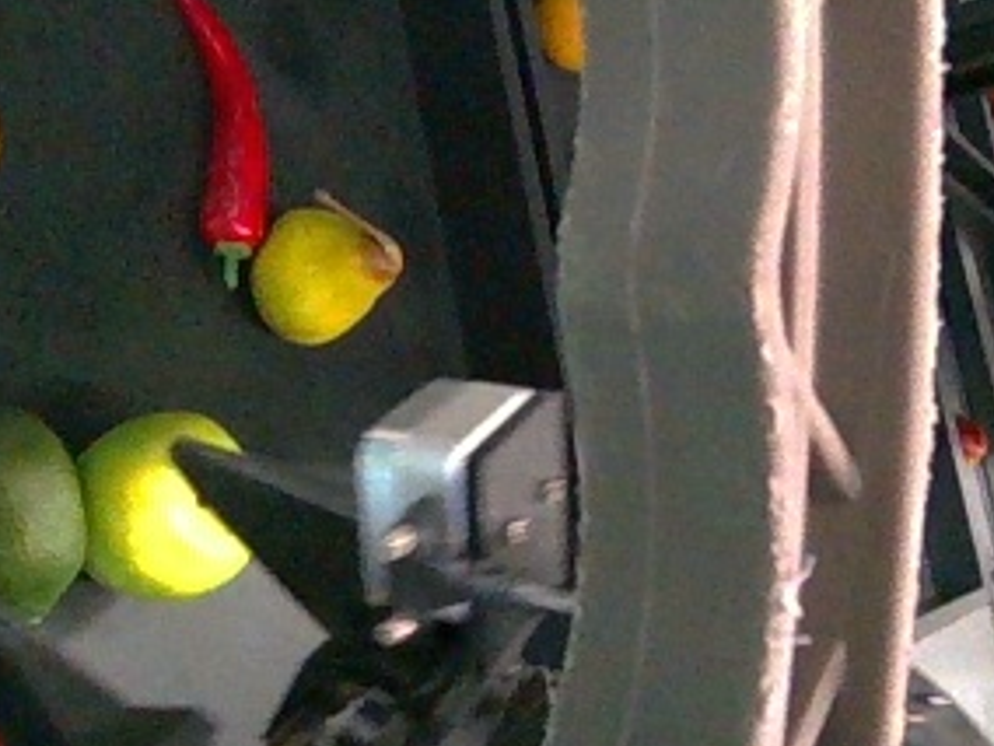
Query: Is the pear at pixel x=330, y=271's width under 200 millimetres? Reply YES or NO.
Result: YES
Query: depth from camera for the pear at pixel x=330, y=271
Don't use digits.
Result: seven hundred twenty-one millimetres
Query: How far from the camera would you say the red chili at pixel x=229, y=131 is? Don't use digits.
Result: seven hundred twenty-five millimetres
